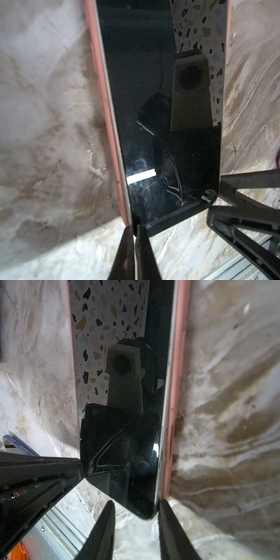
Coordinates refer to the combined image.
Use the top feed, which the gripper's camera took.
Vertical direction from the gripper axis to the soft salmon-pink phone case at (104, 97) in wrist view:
up
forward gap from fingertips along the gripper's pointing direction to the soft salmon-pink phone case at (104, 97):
0.7 inches
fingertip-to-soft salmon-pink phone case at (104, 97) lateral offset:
0.6 inches to the left
